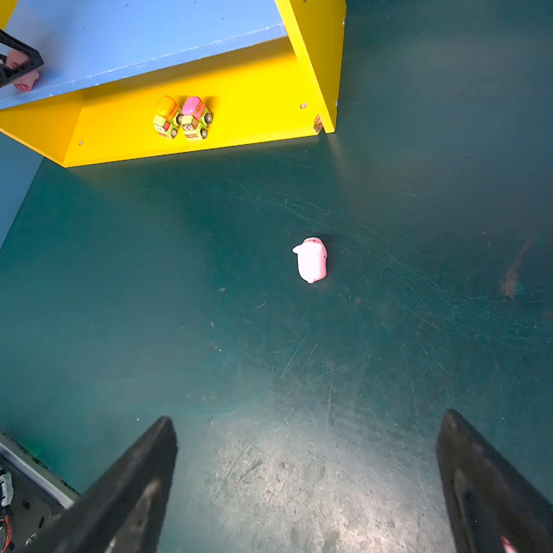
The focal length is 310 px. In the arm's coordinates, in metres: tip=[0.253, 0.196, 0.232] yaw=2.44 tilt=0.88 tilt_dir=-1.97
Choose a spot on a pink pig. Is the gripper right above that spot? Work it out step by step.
Pink pig: pixel (310, 252)
Spot straight below the gripper: (375, 396)
Error right in the picture ~ -0.051 m
Error up in the picture ~ 0.130 m
Picture right, in the arm's axes = (cos(yaw), sin(yaw)) = (cos(2.44), sin(2.44)) = (-0.764, 0.645)
Picture up, in the arm's axes = (-sin(yaw), cos(yaw)) = (-0.645, -0.764)
Move = error right * picture right + error up * picture up = -0.051 * (-0.764, 0.645) + 0.130 * (-0.645, -0.764) = (-0.045, -0.132) m
Goal = tip + move = (0.253, 0.196) + (-0.045, -0.132) = (0.208, 0.064) m
Distance to move = sqrt((-0.045)**2 + (-0.132)**2) = 0.139 m
Lined up (within 0.02 m)? 0.139 >= 0.02, so no
